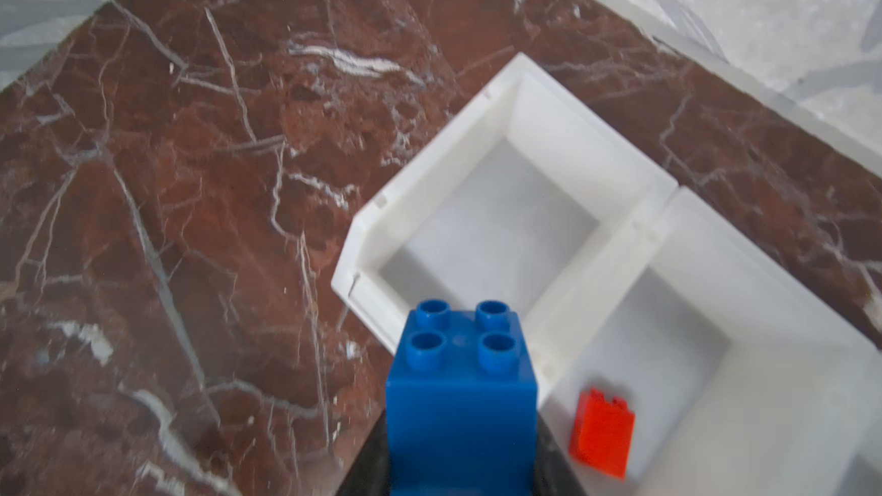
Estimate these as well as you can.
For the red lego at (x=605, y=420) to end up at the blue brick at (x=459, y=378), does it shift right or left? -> Left.
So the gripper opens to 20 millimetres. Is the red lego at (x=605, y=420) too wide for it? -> Yes.
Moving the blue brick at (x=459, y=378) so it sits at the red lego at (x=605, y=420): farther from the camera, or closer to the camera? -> Farther.
